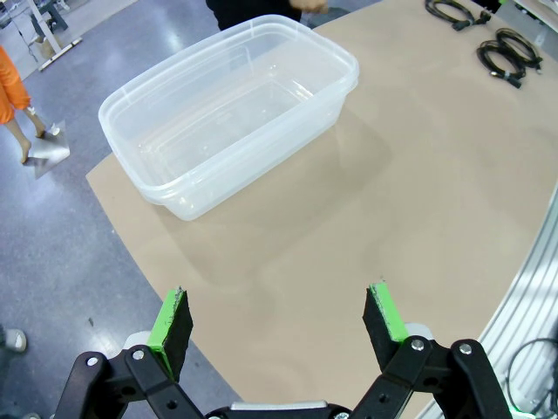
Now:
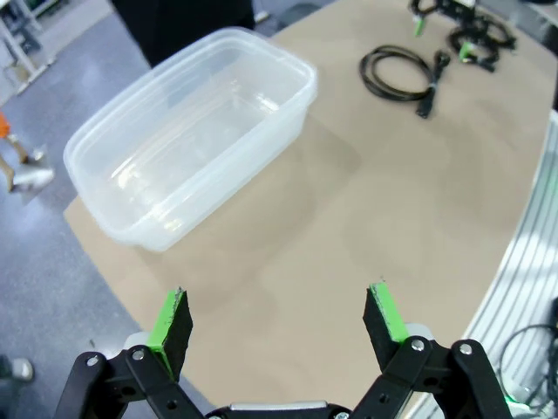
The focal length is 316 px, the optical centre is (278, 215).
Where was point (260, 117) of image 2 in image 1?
[297, 101]
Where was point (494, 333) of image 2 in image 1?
[503, 344]
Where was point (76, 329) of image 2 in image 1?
[76, 307]
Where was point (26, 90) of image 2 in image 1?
[49, 67]
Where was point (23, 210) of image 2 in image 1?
[34, 184]
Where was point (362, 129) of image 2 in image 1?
[394, 125]
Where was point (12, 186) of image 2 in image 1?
[26, 158]
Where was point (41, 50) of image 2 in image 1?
[67, 29]
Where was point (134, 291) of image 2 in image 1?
[153, 259]
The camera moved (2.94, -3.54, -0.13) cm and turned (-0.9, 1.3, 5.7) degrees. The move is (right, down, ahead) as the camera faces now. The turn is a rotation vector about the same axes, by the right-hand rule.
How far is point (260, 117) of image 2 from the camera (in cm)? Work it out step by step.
Same point in image 1: (297, 101)
Lens distortion: small
Without the rotation = (297, 101) rotated by (0.9, -1.3, -5.7) degrees = (278, 94)
Shift in y = 94 - 117 = -23 px
Pixels from centre = 94 - 215 = -121 px
Depth = (focal length × move down - pixels from centre × move ahead) / shift = (316 × (-3.54) - (-121) × (-0.13)) / (-23) = (-1118.64 - 15.73) / (-23) = -1134.37 / (-23) = 49.3 cm
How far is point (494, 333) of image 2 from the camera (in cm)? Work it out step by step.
Same point in image 1: (503, 344)
Lens distortion: too large to triangulate
Depth ≈ 47.7 cm
